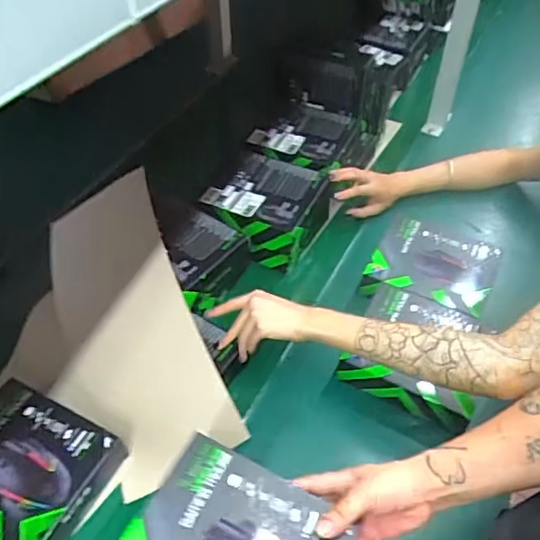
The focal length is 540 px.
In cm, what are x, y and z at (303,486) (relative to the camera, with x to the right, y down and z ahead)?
(3.4, 21.6, 53.5)

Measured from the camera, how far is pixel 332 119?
100.4cm

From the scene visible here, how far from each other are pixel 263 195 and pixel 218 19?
412 mm

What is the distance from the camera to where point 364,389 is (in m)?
0.74

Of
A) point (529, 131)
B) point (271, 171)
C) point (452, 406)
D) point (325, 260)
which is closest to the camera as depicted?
point (452, 406)

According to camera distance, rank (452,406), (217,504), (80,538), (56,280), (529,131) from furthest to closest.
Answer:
(529,131), (56,280), (452,406), (80,538), (217,504)

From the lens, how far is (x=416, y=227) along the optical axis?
89.2cm

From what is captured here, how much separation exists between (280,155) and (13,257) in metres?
0.46

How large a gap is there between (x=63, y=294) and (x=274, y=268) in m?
0.33

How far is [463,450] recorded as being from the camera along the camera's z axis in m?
0.50

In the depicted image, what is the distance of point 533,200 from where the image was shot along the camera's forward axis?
100.4 cm

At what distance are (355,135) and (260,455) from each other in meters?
0.62

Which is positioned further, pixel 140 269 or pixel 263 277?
pixel 263 277

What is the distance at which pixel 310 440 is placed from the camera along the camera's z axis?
0.72m

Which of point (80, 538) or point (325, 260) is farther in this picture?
point (325, 260)

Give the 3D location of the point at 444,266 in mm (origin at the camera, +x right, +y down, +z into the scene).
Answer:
(273, -6, 842)

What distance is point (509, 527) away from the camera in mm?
440

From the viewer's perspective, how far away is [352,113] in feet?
3.36

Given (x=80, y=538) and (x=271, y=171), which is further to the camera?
(x=271, y=171)

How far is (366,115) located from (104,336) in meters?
0.62

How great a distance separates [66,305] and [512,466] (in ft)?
2.00

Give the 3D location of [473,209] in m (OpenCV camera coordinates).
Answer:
(0.366, -0.109, 0.971)

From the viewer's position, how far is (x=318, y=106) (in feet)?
3.33
